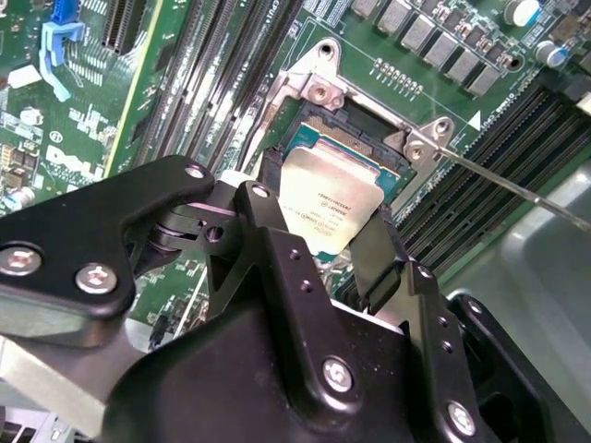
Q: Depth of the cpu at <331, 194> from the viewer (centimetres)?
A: Depth: 14.7 centimetres.
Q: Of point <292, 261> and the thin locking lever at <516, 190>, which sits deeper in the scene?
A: Looks like the thin locking lever at <516, 190>.
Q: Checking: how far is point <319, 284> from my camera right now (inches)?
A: It's roughly 3.2 inches from the lens.
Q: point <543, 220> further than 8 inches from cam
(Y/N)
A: N.
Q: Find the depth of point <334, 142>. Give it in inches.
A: 5.7 inches.
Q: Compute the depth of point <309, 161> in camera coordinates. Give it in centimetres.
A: Estimated at 13.9 centimetres.
